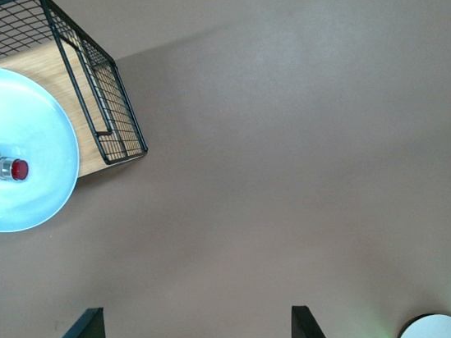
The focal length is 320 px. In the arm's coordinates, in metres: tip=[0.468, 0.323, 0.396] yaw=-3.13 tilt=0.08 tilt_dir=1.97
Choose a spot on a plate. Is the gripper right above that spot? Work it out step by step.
Plate: at (29, 113)
Spot straight below the gripper: (203, 188)
Offset right in the image ≈ -0.193 m
Offset up in the image ≈ 0.118 m
Image right, in the arm's axes = (cos(yaw), sin(yaw)) = (cos(-3.13), sin(-3.13)) = (-1.000, -0.012)
Image up, in the arm's axes = (-sin(yaw), cos(yaw)) = (0.012, -1.000)
Move = offset right * image right + offset up * image up = -0.193 * (-1.000, -0.012) + 0.118 * (0.012, -1.000) = (0.194, -0.116) m
New position = tip + move = (0.468, 0.323) + (0.194, -0.116) = (0.662, 0.207) m
Distance to move = sqrt(0.194^2 + (-0.116)^2) = 0.226 m
Lined up (within 0.02 m)? 0.226 >= 0.02, so no
